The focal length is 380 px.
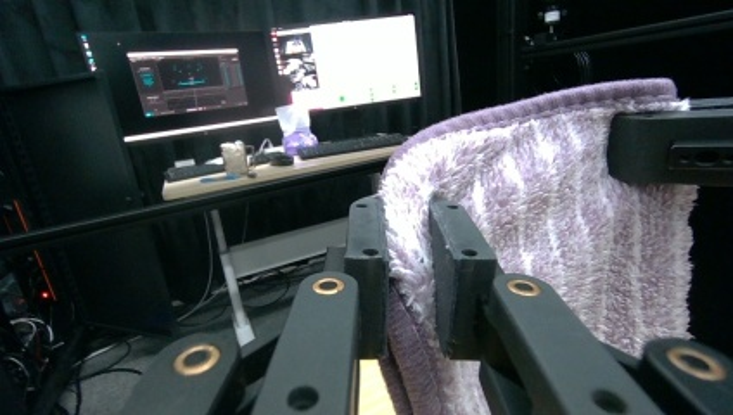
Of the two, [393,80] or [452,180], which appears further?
[393,80]

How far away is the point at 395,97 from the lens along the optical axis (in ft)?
5.537

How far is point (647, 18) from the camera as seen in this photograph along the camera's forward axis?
1009 millimetres

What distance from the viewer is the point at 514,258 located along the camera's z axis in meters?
0.111

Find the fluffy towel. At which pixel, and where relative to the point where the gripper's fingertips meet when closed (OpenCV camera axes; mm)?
(535, 208), offset (41, -7, 0)

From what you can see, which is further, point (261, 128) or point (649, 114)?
point (261, 128)

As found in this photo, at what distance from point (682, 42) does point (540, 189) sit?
1.208 meters

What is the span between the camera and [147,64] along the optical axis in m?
1.301

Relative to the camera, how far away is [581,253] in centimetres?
12.0

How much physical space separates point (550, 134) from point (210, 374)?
11.4 centimetres

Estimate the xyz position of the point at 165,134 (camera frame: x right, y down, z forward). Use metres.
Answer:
(-0.737, -0.270, 1.364)

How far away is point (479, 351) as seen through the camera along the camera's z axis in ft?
0.253

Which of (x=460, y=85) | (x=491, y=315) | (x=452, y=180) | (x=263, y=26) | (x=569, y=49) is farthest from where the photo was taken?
(x=263, y=26)

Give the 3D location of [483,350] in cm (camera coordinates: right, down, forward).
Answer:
(2.3, 2.9, 7.5)

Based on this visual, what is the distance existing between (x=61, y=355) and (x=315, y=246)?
107.6cm

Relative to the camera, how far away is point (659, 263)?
4.81 inches

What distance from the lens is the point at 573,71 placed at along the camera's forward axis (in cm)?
124.3

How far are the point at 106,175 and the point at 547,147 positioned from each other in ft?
5.093
